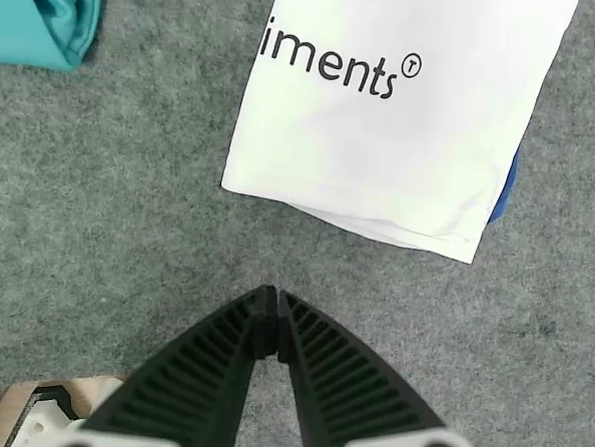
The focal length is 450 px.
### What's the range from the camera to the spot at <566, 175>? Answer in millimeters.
The camera is 291 mm from the spot at <566, 175>.

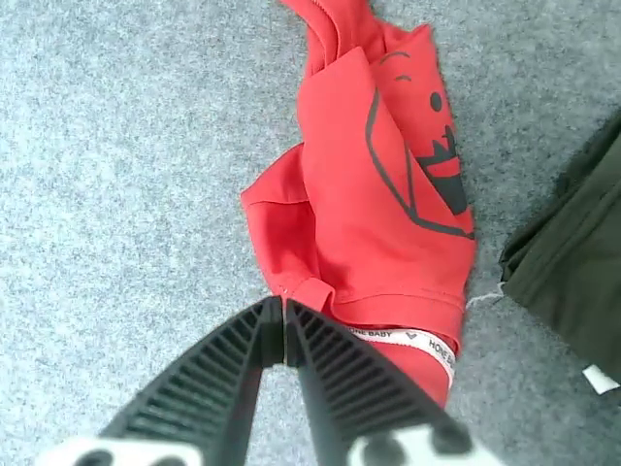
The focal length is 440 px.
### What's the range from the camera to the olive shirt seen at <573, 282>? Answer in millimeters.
The camera is 238 mm from the olive shirt seen at <573, 282>.

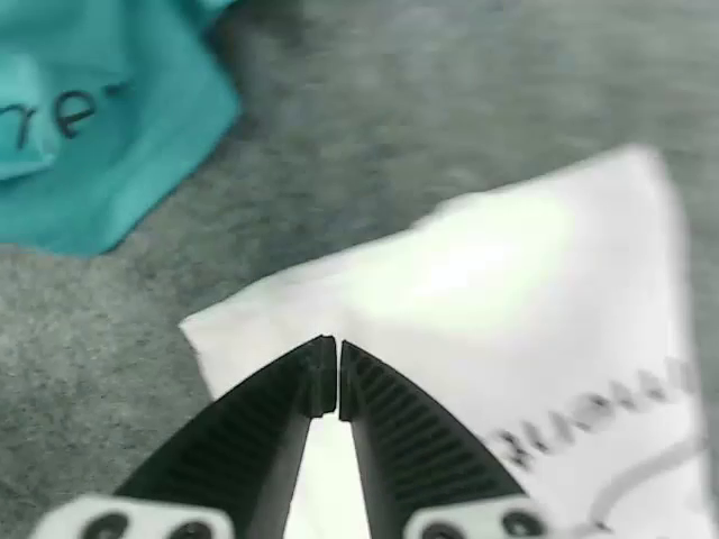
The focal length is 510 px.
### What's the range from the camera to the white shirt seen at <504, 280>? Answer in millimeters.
The camera is 170 mm from the white shirt seen at <504, 280>.

